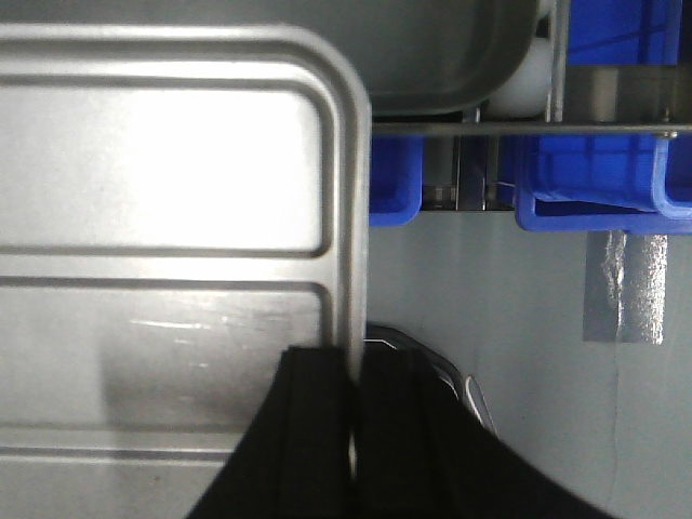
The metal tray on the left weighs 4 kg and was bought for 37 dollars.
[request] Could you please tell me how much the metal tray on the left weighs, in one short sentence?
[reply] The metal tray weighs 4 kg.
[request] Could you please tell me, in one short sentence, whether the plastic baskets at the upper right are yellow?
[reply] No, they are blue.
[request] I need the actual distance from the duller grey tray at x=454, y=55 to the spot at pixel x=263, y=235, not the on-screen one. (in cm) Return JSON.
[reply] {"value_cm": 13.0}
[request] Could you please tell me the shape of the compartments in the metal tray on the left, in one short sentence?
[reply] They look rectangular with rounded corners.
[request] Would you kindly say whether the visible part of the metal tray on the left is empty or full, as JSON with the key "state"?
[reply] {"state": "empty"}
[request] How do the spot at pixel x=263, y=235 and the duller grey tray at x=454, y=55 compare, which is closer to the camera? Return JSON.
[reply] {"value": "spot at pixel x=263, y=235"}
